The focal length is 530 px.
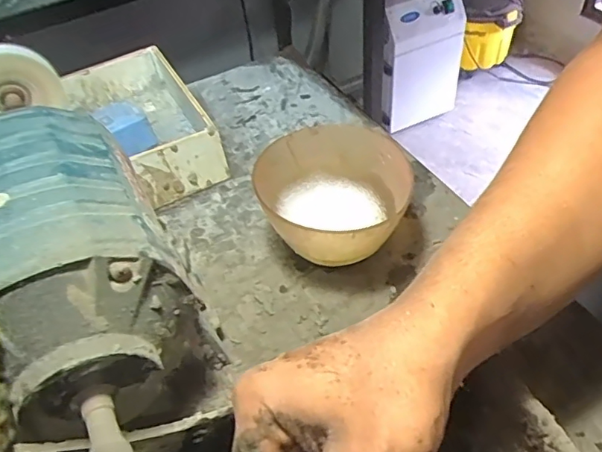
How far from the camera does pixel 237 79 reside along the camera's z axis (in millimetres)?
670

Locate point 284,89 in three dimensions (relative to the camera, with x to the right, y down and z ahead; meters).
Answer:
(-0.020, -0.165, 0.647)

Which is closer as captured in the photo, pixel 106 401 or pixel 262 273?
pixel 106 401

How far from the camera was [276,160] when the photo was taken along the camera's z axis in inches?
17.97

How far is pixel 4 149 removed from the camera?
303 millimetres

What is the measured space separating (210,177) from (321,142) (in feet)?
0.440

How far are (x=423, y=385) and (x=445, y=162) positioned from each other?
4.808 feet

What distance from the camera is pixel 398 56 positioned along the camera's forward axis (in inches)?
58.09

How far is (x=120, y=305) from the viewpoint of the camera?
10.41 inches

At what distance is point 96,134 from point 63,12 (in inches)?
26.74

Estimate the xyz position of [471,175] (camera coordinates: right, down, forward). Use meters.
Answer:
(0.506, -0.149, 1.585)

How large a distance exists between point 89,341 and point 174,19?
1.015 metres

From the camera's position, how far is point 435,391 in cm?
22.6

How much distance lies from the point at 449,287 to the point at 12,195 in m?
0.226

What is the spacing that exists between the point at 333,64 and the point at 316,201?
4.102ft

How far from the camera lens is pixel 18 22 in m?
0.873

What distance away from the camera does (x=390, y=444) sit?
0.215 m

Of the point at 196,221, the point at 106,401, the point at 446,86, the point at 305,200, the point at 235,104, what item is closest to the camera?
the point at 106,401

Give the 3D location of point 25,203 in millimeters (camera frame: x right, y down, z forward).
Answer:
(-141, -12, 274)

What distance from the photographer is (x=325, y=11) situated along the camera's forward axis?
157.8cm

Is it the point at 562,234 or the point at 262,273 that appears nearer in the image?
the point at 562,234

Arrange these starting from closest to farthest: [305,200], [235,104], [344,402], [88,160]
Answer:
[344,402] < [88,160] < [305,200] < [235,104]

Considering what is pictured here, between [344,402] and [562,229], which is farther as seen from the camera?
[562,229]
